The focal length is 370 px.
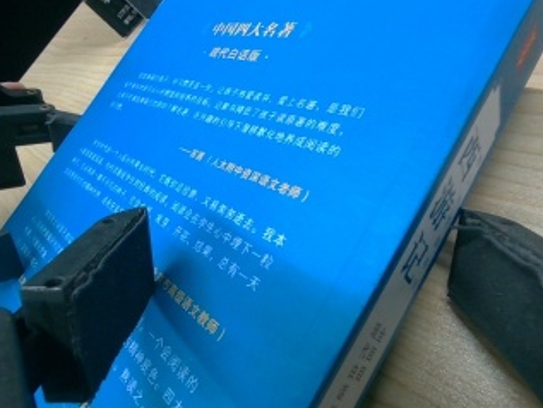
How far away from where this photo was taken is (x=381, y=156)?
82 millimetres

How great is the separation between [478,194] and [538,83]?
0.04 m

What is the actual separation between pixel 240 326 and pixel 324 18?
0.303 ft

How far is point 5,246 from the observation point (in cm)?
13.4

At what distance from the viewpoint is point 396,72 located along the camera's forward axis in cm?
9.0

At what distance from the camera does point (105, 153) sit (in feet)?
0.49

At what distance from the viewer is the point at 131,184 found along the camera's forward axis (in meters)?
0.12

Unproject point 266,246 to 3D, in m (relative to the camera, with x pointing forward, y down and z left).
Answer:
(0.087, 0.010, 0.001)

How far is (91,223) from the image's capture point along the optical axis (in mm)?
120

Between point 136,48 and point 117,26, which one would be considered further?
point 117,26

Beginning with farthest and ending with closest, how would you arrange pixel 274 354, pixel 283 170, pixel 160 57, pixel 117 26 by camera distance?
pixel 117 26, pixel 160 57, pixel 283 170, pixel 274 354

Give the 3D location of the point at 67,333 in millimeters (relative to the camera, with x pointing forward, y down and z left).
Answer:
(58, 20, 32)

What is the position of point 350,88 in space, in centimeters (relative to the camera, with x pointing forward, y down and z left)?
(9.6, -3.0, -2.0)

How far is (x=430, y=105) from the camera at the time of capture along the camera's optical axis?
8.2 cm

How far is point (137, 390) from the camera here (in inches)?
3.29

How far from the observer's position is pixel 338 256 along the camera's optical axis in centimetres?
7.7

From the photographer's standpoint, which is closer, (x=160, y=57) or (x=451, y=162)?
(x=451, y=162)

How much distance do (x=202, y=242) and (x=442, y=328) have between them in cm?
6.9

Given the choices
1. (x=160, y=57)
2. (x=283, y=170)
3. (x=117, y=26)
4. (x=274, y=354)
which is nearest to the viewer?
(x=274, y=354)

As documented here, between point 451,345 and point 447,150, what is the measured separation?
0.05 meters

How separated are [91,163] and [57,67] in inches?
13.58

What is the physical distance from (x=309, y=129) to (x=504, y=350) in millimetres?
65
